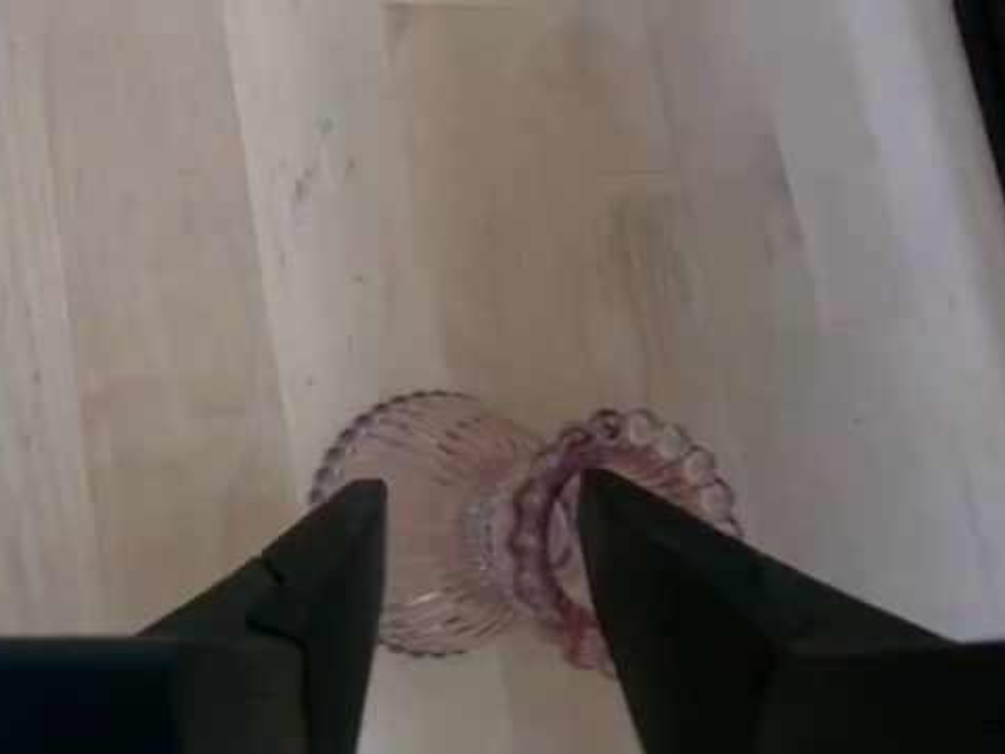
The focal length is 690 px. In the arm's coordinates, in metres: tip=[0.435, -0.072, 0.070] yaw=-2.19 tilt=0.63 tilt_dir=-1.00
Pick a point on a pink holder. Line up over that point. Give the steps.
Pink holder: at (474, 514)
Spot straight below the gripper: (398, 509)
Error right in the image ≈ 0.018 m
Error up in the image ≈ -0.001 m
Image right, in the arm's axes = (cos(yaw), sin(yaw)) = (cos(-2.19), sin(-2.19)) = (-0.580, -0.814)
Image up, in the arm's axes = (-sin(yaw), cos(yaw)) = (0.814, -0.580)
Move = error right × image right + error up × image up = 0.018 × (-0.580, -0.814) + (-0.001) × (0.814, -0.580) = (-0.011, -0.014) m
Target = tip + move = (0.435, -0.072) + (-0.011, -0.014) = (0.424, -0.086) m
Length of the move = √((-0.011)² + (-0.014)²) = 0.018 m
Lined up already (within 0.02 m)? 0.018 < 0.02, so yes
